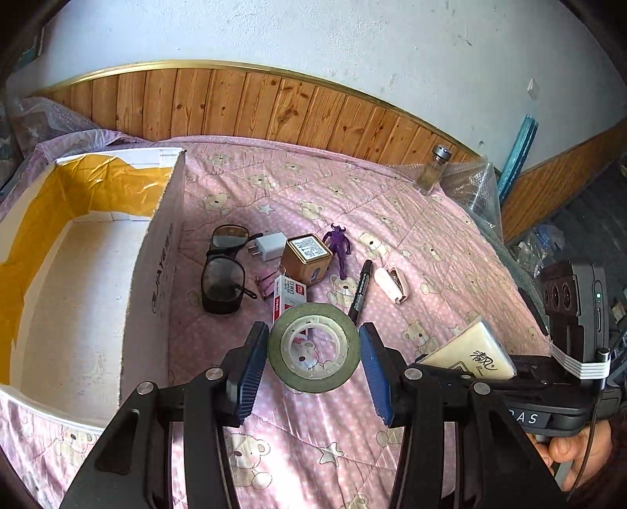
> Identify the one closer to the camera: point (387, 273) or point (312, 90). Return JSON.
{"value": "point (387, 273)"}
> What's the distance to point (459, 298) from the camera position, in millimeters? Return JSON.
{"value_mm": 401}
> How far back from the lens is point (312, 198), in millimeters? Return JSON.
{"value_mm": 469}
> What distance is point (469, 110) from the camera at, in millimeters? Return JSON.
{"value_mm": 605}
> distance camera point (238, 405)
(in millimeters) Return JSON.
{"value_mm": 68}
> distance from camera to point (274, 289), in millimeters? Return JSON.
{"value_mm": 276}
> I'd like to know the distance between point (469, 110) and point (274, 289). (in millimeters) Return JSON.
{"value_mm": 918}
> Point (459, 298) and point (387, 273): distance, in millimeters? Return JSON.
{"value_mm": 186}
